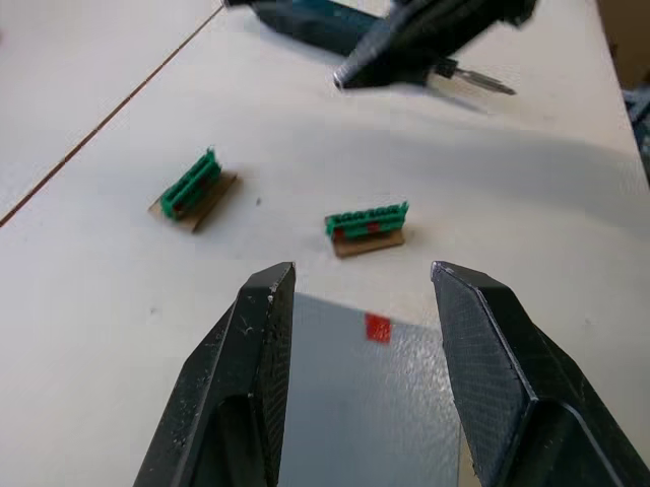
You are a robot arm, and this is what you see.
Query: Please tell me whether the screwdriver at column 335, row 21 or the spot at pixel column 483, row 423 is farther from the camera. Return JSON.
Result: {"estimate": "screwdriver at column 335, row 21"}
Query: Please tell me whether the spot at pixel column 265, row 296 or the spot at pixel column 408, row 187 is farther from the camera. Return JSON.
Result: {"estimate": "spot at pixel column 408, row 187"}
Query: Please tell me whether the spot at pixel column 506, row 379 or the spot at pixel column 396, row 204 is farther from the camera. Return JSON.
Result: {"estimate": "spot at pixel column 396, row 204"}
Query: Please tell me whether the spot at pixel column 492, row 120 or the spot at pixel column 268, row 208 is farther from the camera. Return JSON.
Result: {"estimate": "spot at pixel column 492, row 120"}
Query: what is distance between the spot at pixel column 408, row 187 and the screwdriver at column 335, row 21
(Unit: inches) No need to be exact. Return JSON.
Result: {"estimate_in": 7}
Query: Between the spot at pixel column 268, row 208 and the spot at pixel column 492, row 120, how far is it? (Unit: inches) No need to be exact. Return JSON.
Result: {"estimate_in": 8}
